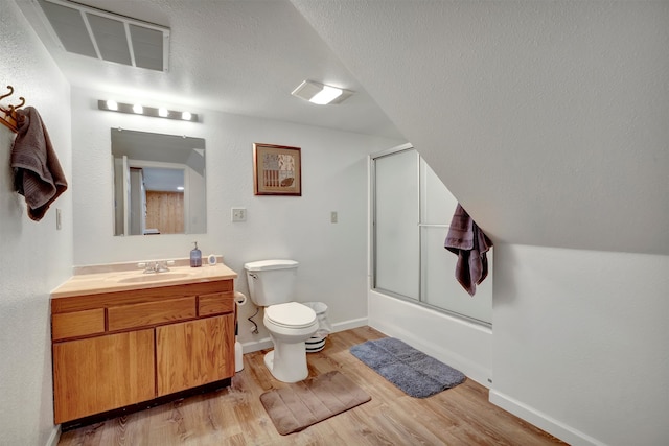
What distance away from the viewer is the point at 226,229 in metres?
2.56

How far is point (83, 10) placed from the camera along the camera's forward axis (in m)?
1.29

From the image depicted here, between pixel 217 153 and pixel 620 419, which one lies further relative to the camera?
pixel 217 153

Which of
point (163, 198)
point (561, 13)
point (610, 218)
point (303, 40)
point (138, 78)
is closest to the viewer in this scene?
point (561, 13)

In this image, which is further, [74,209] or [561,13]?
[74,209]

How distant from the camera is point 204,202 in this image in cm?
247

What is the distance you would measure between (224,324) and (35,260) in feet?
3.45

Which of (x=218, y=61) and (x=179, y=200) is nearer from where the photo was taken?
(x=218, y=61)

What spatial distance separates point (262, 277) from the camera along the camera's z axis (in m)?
2.49

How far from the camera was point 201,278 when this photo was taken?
1.96m

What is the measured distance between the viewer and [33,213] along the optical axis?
4.26ft

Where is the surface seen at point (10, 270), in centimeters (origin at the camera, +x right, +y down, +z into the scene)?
(-126, 18, 116)

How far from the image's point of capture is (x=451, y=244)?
1945 millimetres

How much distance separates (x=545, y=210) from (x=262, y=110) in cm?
213

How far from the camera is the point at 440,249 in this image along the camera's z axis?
254 cm

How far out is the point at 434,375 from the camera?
221 cm

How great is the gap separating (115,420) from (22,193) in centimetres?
141

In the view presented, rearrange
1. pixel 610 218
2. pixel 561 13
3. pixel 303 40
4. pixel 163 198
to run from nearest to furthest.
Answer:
1. pixel 561 13
2. pixel 610 218
3. pixel 303 40
4. pixel 163 198

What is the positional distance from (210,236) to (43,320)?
3.79 ft

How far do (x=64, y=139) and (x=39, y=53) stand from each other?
0.55 m

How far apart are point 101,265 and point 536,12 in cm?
272

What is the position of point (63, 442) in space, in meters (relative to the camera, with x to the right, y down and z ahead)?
(-1.47, 1.19, 1.61)

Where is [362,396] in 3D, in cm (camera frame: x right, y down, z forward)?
(18, 116, 199)
